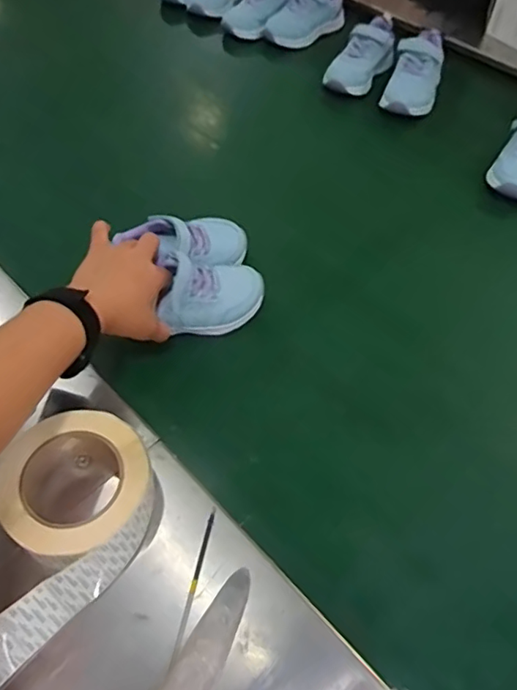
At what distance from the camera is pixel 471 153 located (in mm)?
797

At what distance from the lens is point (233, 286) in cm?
58.6

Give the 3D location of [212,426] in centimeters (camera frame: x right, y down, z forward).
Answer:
(-4.4, 7.8, 52.9)

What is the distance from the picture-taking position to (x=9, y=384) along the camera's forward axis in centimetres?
36.0

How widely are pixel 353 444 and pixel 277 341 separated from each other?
0.129 meters

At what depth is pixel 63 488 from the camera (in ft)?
1.651

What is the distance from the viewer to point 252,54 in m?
0.974

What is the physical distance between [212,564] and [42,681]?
5.67 inches

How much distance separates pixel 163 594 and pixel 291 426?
0.178 m

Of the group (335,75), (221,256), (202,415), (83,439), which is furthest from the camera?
(335,75)

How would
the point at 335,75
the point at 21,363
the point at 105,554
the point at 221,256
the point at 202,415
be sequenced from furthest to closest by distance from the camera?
the point at 335,75 > the point at 221,256 > the point at 202,415 > the point at 105,554 > the point at 21,363

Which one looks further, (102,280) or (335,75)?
(335,75)

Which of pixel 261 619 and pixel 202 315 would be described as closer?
pixel 261 619

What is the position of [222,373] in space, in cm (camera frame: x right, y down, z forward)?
(-3.6, 2.9, 55.7)

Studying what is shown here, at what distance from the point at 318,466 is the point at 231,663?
0.570 feet

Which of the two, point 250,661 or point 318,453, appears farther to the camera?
point 318,453

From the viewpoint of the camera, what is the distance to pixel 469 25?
96.7cm

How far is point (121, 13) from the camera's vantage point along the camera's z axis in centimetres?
148.2

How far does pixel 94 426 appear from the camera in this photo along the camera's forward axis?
0.463m

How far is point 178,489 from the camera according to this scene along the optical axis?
0.478 meters

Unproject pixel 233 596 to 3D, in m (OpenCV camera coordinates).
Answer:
(-0.019, 0.191, 0.423)

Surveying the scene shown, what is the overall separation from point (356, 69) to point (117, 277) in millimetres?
564

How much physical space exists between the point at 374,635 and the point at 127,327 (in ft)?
1.066
